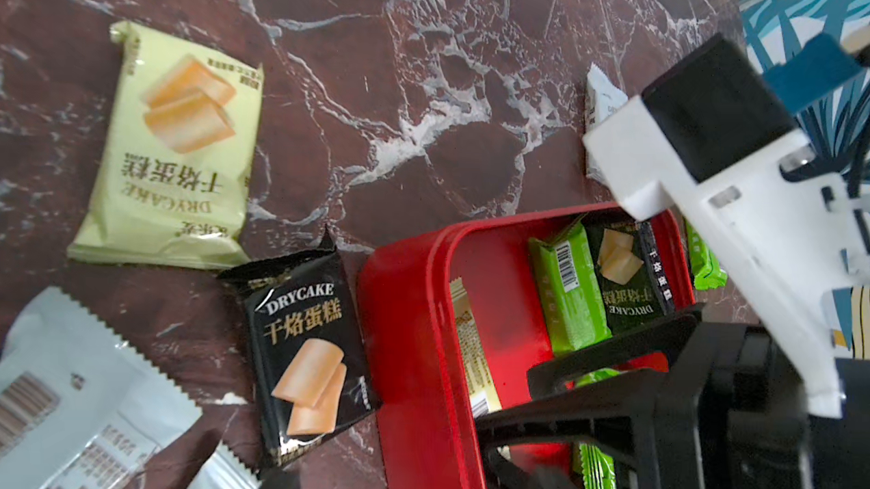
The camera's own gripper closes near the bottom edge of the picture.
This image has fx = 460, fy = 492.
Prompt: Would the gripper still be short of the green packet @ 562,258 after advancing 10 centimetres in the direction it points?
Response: Yes.

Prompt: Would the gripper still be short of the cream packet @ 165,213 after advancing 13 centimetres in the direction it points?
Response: No.

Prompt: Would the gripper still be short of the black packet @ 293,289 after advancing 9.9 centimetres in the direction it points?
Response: No.

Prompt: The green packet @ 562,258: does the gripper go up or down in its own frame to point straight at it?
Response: In the gripper's own frame, pointing straight at the green packet @ 562,258 requires the gripper to move down.

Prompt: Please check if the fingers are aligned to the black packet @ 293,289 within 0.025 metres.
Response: No.

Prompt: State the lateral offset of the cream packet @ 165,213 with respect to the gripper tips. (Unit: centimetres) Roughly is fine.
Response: Roughly 8 centimetres left for the cream packet @ 165,213.

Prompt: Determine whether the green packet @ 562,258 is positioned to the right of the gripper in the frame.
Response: Yes.

